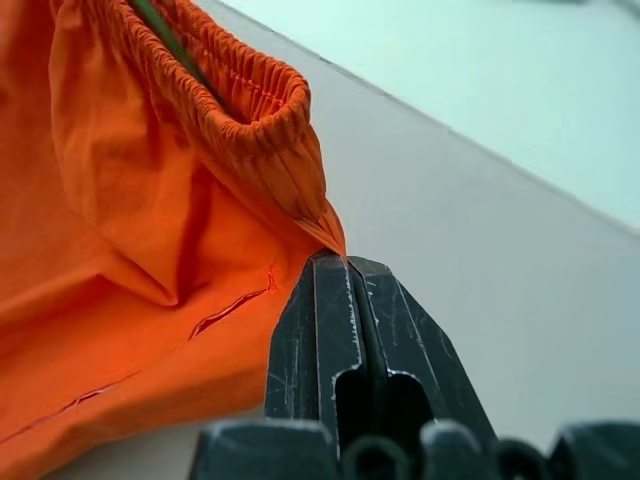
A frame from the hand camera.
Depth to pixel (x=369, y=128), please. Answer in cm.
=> Approximately 28.3 centimeters.
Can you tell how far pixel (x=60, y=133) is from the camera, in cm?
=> Approximately 18.9 centimeters.
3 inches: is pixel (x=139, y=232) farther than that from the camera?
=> Yep.
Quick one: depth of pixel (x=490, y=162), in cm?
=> Approximately 27.9 centimeters.
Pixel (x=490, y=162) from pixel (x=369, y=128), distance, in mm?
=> Approximately 89 millimeters.
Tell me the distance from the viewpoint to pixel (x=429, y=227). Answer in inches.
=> Approximately 9.3 inches.
